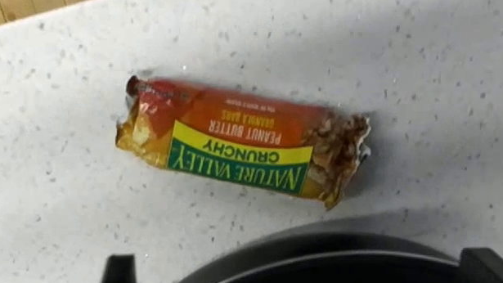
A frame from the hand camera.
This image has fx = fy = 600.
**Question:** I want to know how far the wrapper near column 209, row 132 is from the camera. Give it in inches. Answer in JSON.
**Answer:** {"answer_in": 10.9}

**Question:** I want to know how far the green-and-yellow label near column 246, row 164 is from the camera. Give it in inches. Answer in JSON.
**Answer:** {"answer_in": 11.1}

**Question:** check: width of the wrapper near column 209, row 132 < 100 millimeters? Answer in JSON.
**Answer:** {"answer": true}

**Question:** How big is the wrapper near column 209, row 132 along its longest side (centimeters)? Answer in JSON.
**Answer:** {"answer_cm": 11.2}

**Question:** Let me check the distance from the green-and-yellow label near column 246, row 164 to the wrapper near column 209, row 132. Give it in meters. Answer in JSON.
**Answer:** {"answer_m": 0.024}

